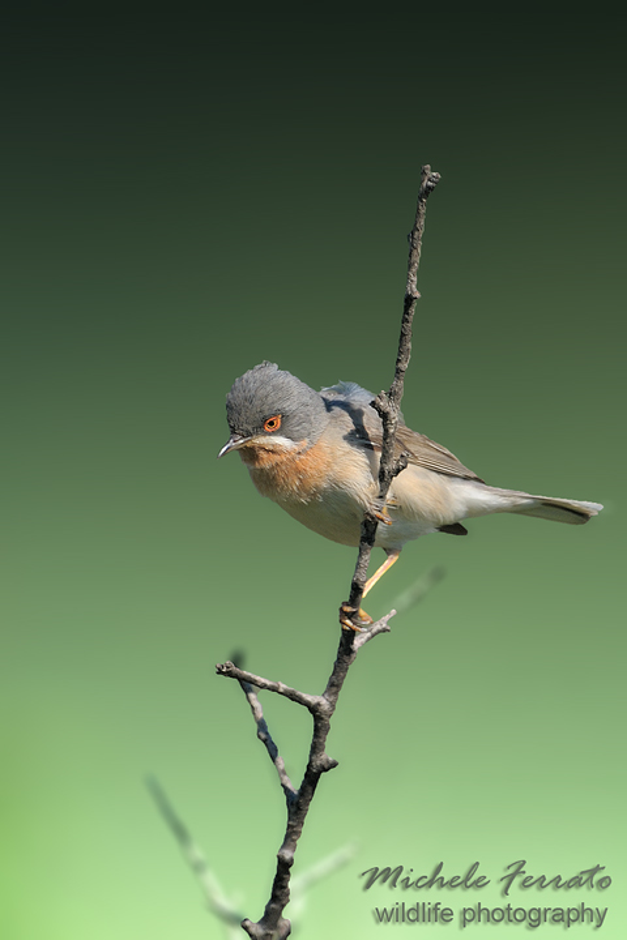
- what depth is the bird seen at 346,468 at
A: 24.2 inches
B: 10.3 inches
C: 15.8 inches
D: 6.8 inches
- C
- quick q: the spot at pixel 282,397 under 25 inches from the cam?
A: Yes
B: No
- A
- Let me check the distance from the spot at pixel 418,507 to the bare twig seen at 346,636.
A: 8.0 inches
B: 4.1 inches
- B
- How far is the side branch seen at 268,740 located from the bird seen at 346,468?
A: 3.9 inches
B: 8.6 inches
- A
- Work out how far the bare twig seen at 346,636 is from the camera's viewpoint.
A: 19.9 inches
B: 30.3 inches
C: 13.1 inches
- C
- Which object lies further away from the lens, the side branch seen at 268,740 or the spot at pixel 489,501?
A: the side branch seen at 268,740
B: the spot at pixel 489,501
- B
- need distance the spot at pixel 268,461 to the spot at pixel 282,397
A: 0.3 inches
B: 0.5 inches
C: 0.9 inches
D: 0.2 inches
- C
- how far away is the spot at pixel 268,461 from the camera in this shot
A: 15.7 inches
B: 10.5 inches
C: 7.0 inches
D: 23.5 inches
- A
